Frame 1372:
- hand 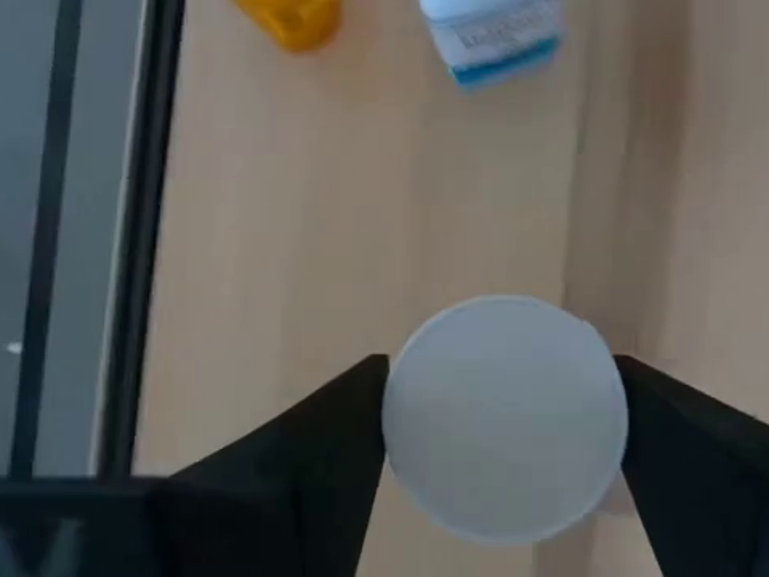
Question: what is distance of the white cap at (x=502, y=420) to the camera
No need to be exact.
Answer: 3 inches

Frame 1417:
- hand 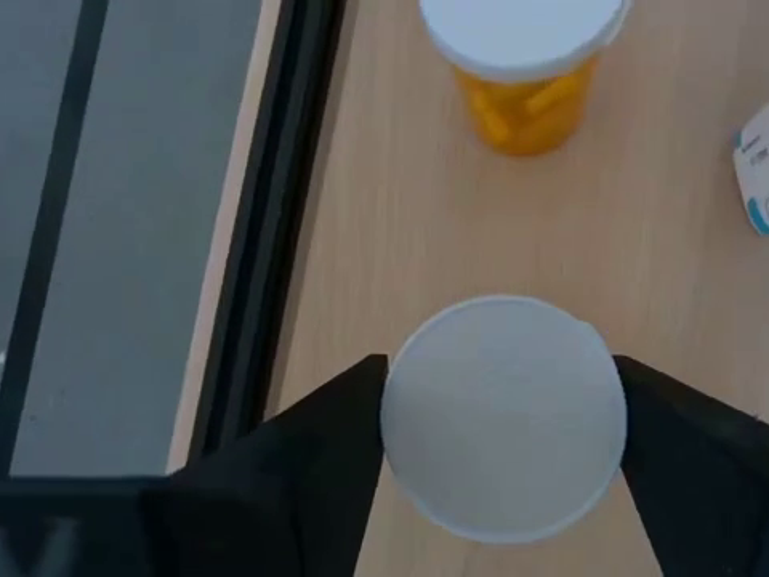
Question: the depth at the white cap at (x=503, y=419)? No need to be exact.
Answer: 3 inches

